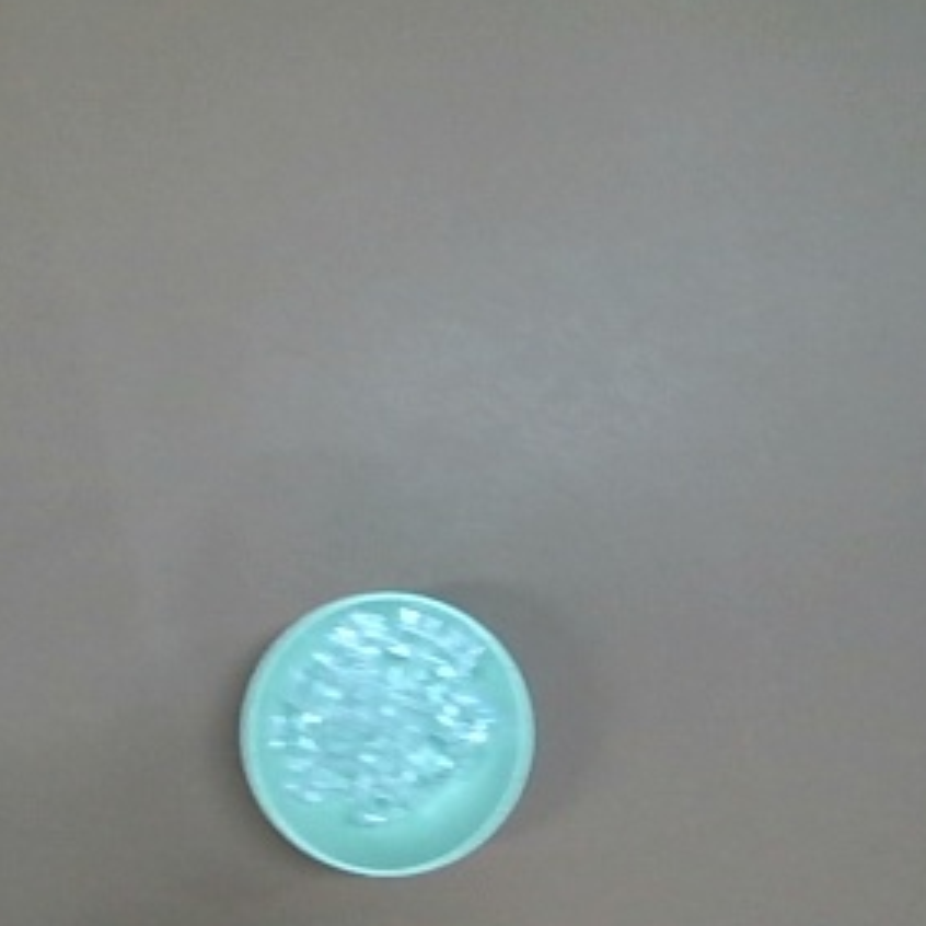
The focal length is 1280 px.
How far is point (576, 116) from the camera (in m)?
0.633
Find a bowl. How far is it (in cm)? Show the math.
Location: (389, 858)
Opposite edges: (241, 733), (533, 733)
Size in pixels = 533 - 241 = 292 px
Real size ~ 13.9 cm
Distance from the camera = focal length * real size / size in pixels = 1280 * 13.9 / 292 = 60.9 cm
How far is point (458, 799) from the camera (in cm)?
62.5
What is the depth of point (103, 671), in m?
0.639
